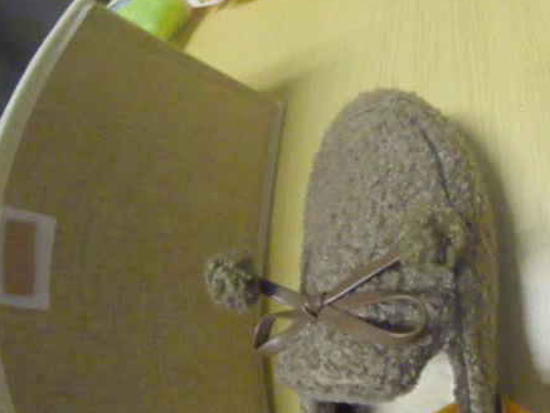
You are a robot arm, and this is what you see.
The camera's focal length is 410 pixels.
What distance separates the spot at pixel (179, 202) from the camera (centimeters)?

23.5

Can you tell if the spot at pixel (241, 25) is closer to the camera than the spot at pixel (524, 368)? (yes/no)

No.

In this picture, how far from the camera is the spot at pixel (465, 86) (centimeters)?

20.8

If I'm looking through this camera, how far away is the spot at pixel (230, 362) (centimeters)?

24.0

